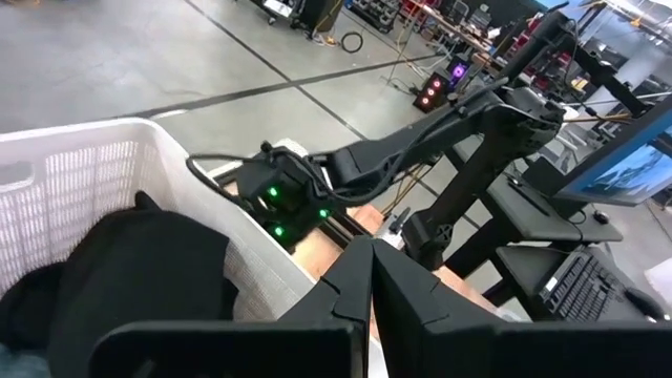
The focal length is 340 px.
the spot at (183, 29) vs the spot at (81, 160) nearer camera: The spot at (81, 160).
the spot at (557, 288) distance to camera: 76.6 cm.
point-to-point distance the spot at (557, 109)–the spot at (531, 279): 48.5 cm.
dist the spot at (183, 29) to the spot at (28, 70): 134.3 cm.
